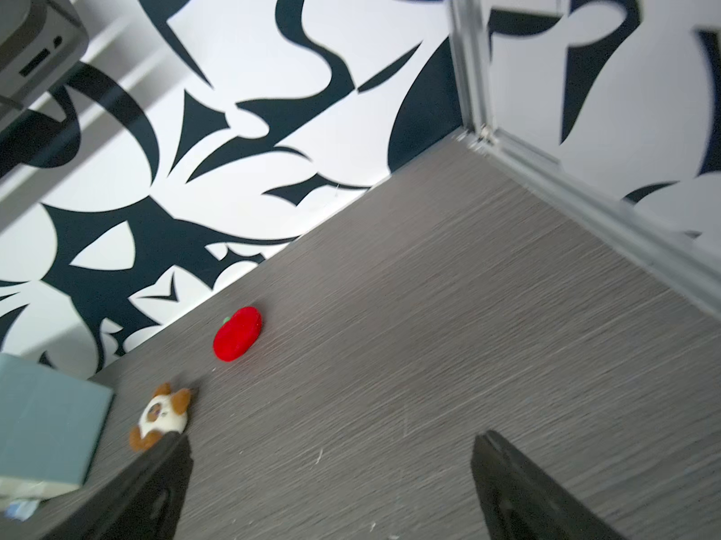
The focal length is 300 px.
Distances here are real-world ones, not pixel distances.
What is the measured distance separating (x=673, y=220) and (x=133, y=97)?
23.51 inches

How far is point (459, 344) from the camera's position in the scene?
0.31 meters

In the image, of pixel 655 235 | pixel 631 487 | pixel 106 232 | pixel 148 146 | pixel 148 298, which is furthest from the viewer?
pixel 148 298

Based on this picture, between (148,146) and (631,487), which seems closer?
(631,487)

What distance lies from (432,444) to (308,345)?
182 mm

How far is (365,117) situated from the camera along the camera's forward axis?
464 mm

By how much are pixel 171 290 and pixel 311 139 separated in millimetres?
360

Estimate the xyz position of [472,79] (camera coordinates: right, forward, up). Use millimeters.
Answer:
(156, 440, 250)

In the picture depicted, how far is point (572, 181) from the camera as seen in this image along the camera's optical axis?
36.7cm

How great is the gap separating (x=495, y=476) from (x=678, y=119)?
331 millimetres

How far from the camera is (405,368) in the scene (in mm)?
314

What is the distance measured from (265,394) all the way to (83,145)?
1.255 feet

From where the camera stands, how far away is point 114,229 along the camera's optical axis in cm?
44.3

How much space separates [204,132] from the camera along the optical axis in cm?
40.9

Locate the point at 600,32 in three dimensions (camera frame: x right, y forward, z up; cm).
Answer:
(20.9, 27.9, 19.3)

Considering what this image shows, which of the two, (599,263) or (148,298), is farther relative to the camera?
(148,298)

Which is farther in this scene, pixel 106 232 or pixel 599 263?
pixel 106 232

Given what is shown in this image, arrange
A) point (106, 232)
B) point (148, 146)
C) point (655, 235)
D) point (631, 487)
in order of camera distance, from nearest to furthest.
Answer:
point (631, 487), point (655, 235), point (148, 146), point (106, 232)

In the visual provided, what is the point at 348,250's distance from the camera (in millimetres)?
455

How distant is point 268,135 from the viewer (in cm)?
43.8

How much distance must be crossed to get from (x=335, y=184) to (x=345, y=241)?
0.11 m

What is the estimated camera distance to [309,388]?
0.35m

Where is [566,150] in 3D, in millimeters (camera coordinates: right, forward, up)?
(242, 375, 132)
